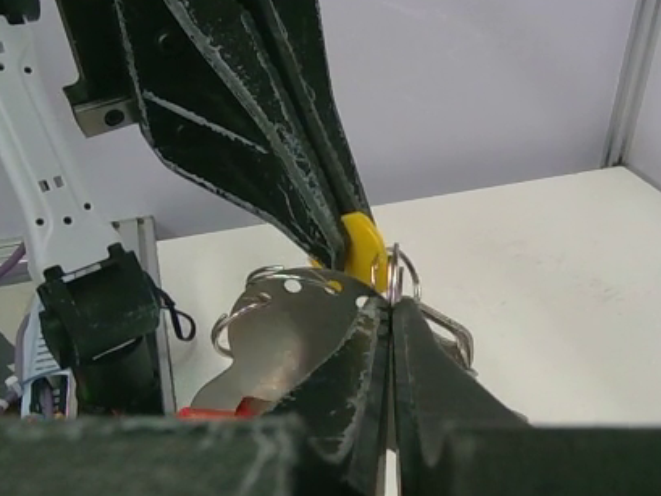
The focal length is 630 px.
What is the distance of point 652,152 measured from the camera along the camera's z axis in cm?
91.4

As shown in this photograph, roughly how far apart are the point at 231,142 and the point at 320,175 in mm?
37

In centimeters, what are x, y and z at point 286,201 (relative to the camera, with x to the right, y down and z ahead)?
(-1.1, -1.3, 17.3)

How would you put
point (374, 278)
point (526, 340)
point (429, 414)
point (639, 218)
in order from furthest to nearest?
point (639, 218) > point (526, 340) > point (374, 278) > point (429, 414)

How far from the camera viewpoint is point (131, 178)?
2.663 feet

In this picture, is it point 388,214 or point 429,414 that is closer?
point 429,414

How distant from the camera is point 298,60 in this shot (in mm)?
163

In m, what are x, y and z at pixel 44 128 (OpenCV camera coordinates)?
(-0.211, -0.089, 0.488)

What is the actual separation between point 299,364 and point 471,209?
2.351ft

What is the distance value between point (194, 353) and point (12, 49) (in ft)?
1.000

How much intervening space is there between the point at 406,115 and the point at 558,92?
24.5cm

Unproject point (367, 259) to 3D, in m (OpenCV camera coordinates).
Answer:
(0.010, 0.003, 0.161)

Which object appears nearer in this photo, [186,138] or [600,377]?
[186,138]

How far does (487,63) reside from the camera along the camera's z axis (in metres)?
0.851

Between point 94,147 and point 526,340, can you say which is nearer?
point 526,340

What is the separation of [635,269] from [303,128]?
66.9cm

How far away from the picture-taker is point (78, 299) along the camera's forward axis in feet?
1.592

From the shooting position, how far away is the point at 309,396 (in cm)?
8.9

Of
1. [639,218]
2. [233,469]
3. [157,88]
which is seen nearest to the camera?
[233,469]

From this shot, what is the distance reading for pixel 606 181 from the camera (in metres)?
0.901

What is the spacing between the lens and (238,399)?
16.8 centimetres

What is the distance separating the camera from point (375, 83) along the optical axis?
0.825 m
